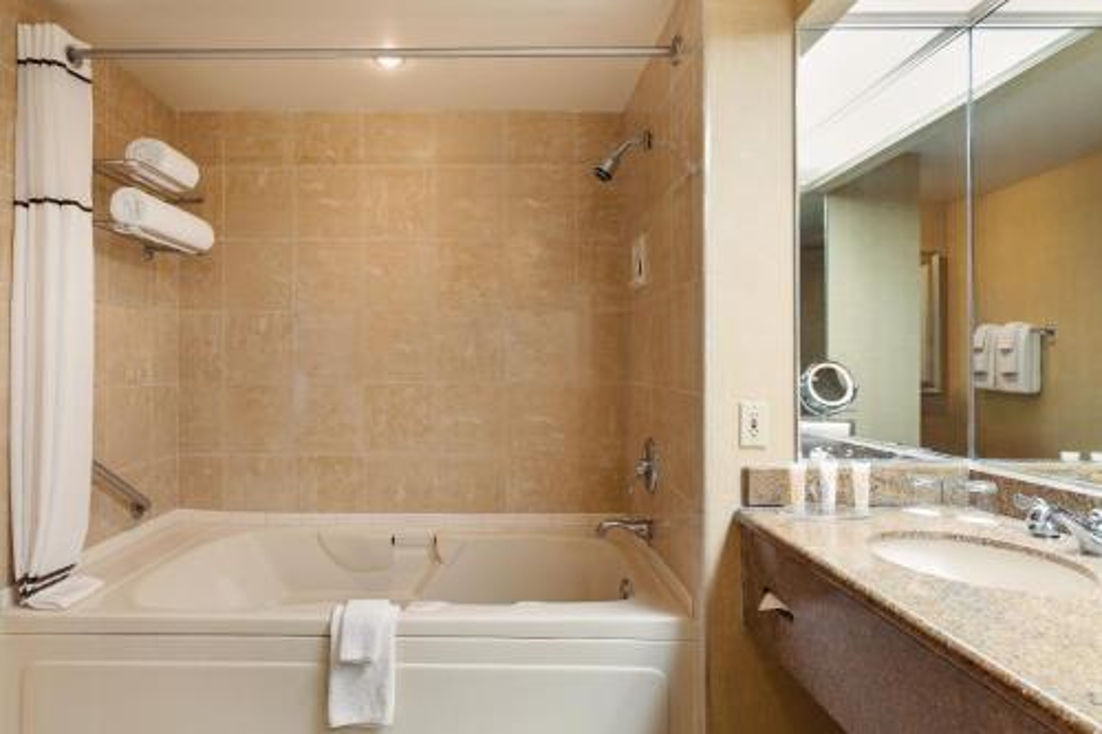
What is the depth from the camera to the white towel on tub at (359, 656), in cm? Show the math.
Edges: (366, 599), (359, 727)
Physical span parallel to the image plane ~ 32.6 cm
Span in pixels = sqrt((366 - 359)**2 + (727 - 599)**2) = 128 px
Focal length ~ 660 px
Distance from the camera = focal length * physical span / span in pixels = 660 * 32.6 / 128 = 168.1 cm
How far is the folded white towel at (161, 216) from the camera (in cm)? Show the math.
Edges: (108, 204), (214, 243)
Physical span parallel to the image plane ~ 36.5 cm
Span in pixels = sqrt((214 - 108)**2 + (243 - 204)**2) = 113 px
Distance from the camera = focal length * physical span / span in pixels = 660 * 36.5 / 113 = 213.2 cm
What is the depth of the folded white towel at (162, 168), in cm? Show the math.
Edges: (129, 142), (197, 186)
Physical span parallel to the image plane ~ 26.4 cm
Span in pixels = sqrt((197 - 129)**2 + (186 - 142)**2) = 81 px
Distance from the camera = focal length * physical span / span in pixels = 660 * 26.4 / 81 = 215.1 cm
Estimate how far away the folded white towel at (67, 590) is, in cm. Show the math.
Edges: (31, 609), (96, 577)
Physical span parallel to the image plane ~ 19.9 cm
Span in pixels = sqrt((96 - 31)**2 + (609 - 577)**2) = 72 px
Distance from the camera = focal length * physical span / span in pixels = 660 * 19.9 / 72 = 182.4 cm
